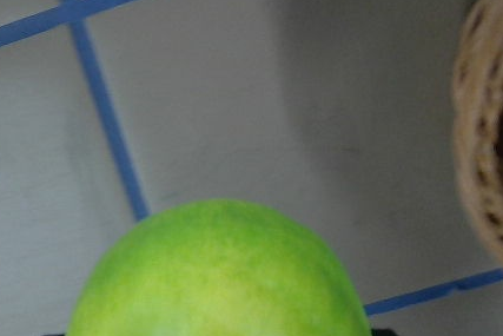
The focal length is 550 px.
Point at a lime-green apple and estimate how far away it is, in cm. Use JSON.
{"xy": [219, 323], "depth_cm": 12.2}
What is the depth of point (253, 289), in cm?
12.5
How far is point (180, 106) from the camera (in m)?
0.310
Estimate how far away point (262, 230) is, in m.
0.138
